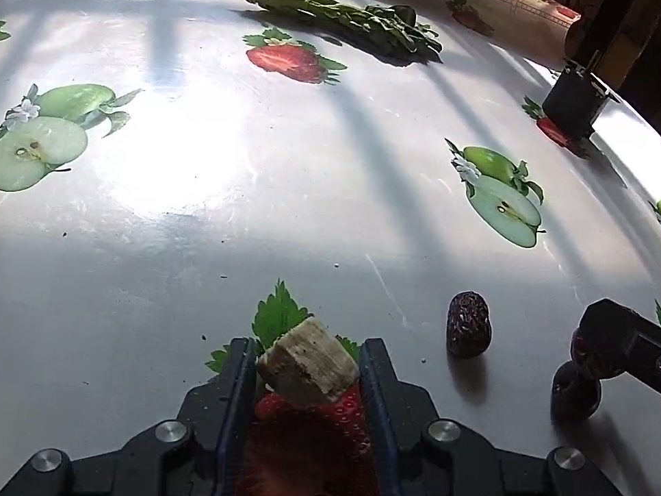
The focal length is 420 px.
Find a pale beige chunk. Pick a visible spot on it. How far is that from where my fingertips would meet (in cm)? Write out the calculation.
Where the fingertips would meet: at (306, 350), depth ~ 13.1 cm
Pale beige chunk: at (307, 364), depth ~ 11.2 cm
Ahead = object depth - fingertip depth = 11.2 - 13.1 = -1.9 cm
Right of the fingertips ~ 0.0 cm
Down from the fingertips ~ -0.1 cm
Straight-line distance = sqrt(ahead**2 + right**2 + down**2) = sqrt((-1.9)**2 + 0.0**2 + (-0.1)**2) = 1.9 cm
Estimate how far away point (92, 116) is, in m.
0.197
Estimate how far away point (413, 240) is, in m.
0.194
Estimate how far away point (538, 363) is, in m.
0.165
